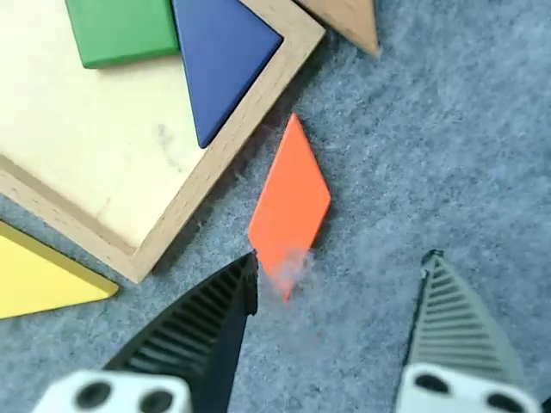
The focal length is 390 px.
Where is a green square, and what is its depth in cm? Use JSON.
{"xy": [115, 32], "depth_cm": 12.8}
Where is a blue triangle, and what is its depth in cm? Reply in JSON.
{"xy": [228, 45], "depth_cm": 12.7}
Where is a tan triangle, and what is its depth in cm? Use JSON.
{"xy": [350, 17], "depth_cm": 12.1}
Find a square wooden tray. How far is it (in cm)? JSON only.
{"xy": [102, 158], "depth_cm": 14.8}
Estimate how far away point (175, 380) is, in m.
0.07
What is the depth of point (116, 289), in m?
0.17
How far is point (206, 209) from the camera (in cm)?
15.4
